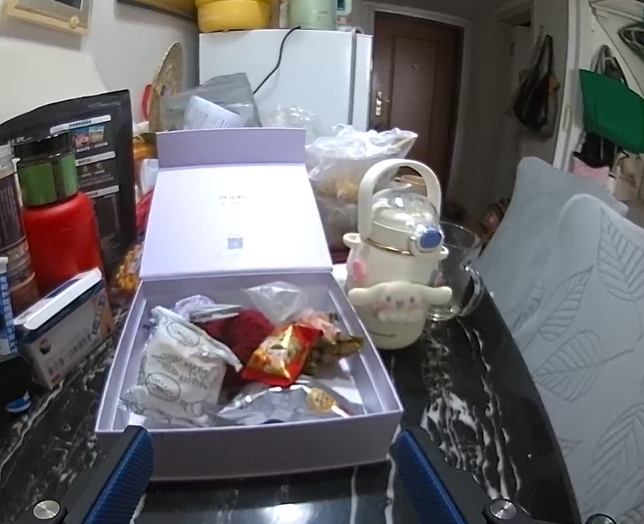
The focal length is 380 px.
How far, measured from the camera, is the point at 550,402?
432 mm

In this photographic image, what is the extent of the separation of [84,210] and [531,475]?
0.534 m

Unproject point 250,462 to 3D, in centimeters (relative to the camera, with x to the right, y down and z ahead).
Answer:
(-4.9, 14.3, 24.4)

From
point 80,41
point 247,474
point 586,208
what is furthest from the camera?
point 80,41

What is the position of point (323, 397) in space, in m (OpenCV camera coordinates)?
(0.002, 0.101, 0.275)

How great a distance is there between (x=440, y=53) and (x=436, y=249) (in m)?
3.863

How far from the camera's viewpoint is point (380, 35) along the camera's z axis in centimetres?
336.4

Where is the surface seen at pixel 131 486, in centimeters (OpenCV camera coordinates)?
(-5.1, 5.9, 8.0)

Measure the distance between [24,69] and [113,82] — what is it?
302 mm

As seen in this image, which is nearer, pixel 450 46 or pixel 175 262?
pixel 175 262

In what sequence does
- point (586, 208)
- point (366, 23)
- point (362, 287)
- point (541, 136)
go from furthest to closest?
1. point (366, 23)
2. point (541, 136)
3. point (586, 208)
4. point (362, 287)

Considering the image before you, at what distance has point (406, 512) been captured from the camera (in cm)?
23.3

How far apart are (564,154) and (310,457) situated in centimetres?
198.6

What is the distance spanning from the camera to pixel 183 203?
48.4 cm

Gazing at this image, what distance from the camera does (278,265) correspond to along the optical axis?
0.435 meters

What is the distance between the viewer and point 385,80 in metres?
3.571

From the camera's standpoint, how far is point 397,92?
11.823 feet

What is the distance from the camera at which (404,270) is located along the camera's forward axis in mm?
360

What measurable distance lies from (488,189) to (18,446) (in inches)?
130.36

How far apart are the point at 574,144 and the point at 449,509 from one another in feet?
6.813

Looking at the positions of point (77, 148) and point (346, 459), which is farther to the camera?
point (77, 148)

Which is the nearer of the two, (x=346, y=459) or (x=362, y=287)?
(x=346, y=459)

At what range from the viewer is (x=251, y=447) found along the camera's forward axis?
237mm
